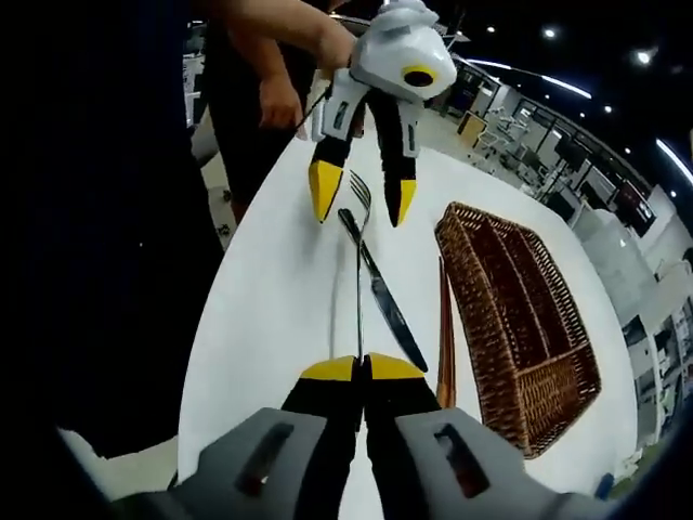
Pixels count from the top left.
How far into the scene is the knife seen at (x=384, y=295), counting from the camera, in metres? approximately 0.239 m
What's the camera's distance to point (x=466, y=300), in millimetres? approximately 244 mm
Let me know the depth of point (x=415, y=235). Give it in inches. approximately 12.8 in
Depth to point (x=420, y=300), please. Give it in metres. approximately 0.250 m
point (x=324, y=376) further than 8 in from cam no
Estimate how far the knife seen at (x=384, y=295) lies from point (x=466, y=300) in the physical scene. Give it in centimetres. approximately 9.9 cm
